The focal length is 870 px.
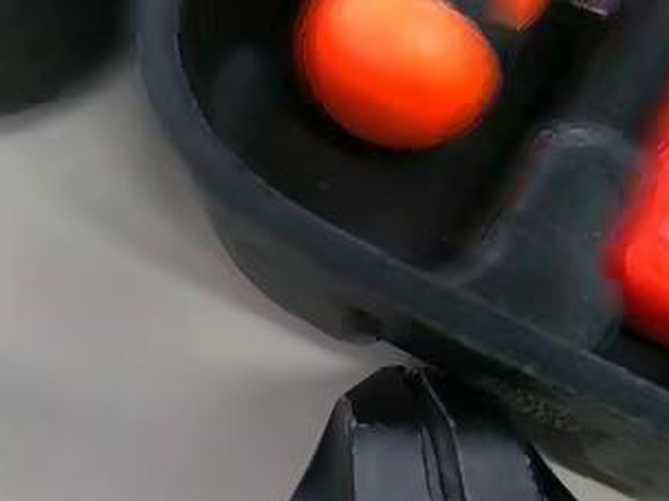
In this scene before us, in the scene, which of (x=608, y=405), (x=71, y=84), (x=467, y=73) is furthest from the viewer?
(x=71, y=84)

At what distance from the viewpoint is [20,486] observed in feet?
0.309

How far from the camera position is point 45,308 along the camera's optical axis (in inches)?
4.09

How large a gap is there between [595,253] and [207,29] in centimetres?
4.6

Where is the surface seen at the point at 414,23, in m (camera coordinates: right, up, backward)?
(0.008, 0.023, -0.093)

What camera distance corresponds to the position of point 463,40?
0.308 ft

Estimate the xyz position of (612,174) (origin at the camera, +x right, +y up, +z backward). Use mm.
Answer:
(28, 7, -87)

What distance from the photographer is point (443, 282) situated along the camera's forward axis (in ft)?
0.245

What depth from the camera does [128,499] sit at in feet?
0.305

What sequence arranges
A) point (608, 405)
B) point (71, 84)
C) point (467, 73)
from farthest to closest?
point (71, 84)
point (467, 73)
point (608, 405)

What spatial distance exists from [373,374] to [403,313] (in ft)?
0.069

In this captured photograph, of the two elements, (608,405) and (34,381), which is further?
(34,381)

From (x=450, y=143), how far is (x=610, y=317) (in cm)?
3.1

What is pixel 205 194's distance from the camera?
0.082m

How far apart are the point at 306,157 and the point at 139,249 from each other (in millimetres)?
25

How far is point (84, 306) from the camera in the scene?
0.341 ft

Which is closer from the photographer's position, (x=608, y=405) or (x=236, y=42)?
(x=608, y=405)

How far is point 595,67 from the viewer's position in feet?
0.327

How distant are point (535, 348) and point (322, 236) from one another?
0.068ft

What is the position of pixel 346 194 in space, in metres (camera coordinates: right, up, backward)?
(0.001, 0.006, -0.097)

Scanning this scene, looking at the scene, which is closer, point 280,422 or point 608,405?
point 608,405

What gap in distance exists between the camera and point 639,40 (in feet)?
0.333
